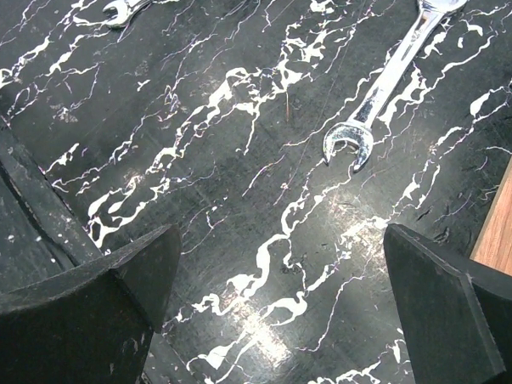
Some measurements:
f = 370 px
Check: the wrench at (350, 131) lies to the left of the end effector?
Nope.
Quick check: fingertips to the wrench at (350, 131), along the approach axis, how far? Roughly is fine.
About 7 in along the axis.
